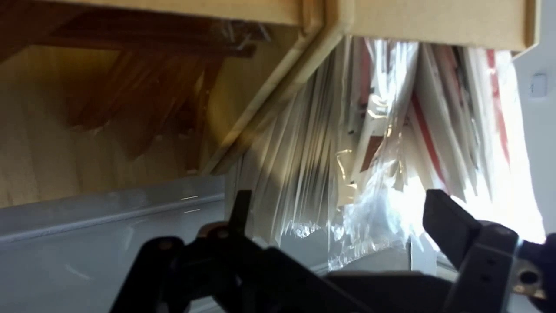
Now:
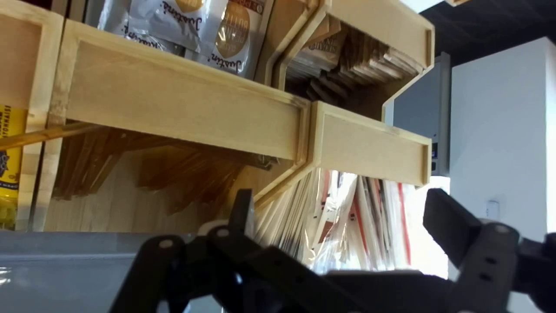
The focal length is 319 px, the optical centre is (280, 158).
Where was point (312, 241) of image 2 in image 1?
[351, 171]
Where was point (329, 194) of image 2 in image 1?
[373, 89]
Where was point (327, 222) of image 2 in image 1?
[373, 138]
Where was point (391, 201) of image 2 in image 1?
[478, 83]
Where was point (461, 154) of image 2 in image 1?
hidden
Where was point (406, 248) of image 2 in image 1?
[506, 158]
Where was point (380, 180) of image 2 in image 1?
[458, 48]
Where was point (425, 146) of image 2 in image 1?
out of view
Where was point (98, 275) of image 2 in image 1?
[59, 254]
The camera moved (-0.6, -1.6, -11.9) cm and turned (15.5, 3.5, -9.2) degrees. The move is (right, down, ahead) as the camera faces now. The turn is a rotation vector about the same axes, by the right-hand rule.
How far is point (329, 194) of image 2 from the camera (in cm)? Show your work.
In image 1: (373, 89)
Lens distortion: small
With the camera's turn undone = (373, 89) rotated by (-15.5, -3.5, 9.2) degrees = (354, 190)
Parallax in x = 354 - 329 = 25 px
Pixels from centre = 354 - 280 = 74 px
Depth = (focal length * move right - pixels from centre * move ahead) / parallax = (319 * (-0.6) - 74 * (-11.9)) / 25 = (-191.4 - (-880.6)) / 25 = 689.2 / 25 = 27.6 cm
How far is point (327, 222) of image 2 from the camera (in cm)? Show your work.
In image 1: (373, 138)
Lens distortion: small
With the camera's turn undone = (373, 138) rotated by (-15.5, -3.5, 9.2) degrees = (349, 238)
Parallax in x = 349 - 327 = 22 px
Pixels from centre = 349 - 280 = 69 px
Depth = (focal length * move right - pixels from centre * move ahead) / parallax = (319 * (-0.6) - 69 * (-11.9)) / 22 = (-191.4 - (-821.1)) / 22 = 629.7 / 22 = 28.6 cm
